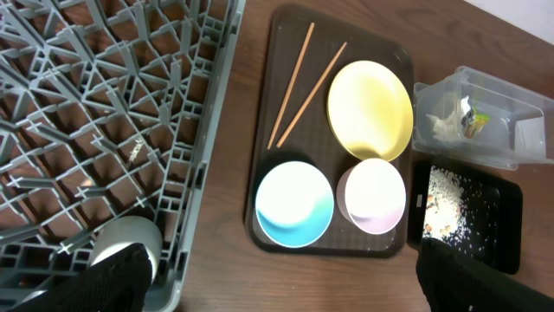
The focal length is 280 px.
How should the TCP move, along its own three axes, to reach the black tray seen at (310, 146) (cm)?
Right 5.2 centimeters, down 12.1 centimeters and forward 35.9 centimeters
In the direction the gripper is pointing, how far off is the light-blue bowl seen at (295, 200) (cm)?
29.8 centimeters
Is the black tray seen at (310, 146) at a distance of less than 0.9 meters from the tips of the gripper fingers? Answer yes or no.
Yes
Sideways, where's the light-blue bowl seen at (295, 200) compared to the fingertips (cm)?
Right 2.6 centimeters
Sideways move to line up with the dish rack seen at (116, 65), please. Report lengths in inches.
Left 8.4 inches
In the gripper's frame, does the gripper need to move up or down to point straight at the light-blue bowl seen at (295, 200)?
Down
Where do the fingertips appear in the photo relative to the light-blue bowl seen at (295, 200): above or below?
Below
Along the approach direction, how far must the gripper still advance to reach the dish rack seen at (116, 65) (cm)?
31.0 centimeters
